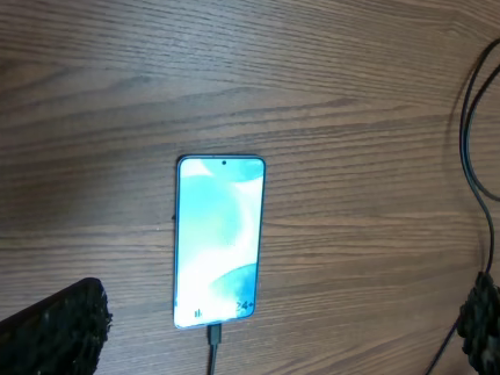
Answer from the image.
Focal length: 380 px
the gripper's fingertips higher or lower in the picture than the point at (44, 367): higher
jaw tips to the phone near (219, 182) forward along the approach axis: 20.9 cm
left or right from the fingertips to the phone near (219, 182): left
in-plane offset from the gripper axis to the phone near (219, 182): 6.0 cm left, 8.0 cm down
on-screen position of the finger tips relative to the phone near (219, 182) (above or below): below
